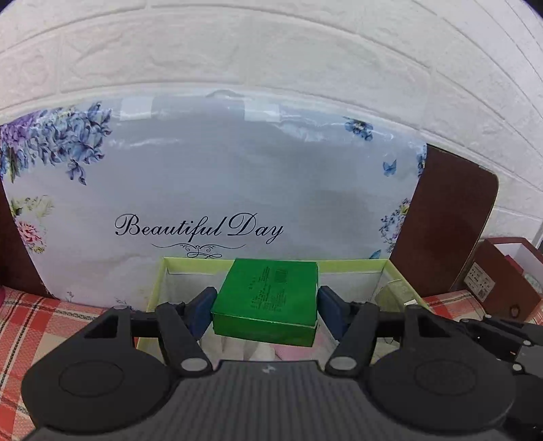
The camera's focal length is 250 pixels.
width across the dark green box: 0.054 meters
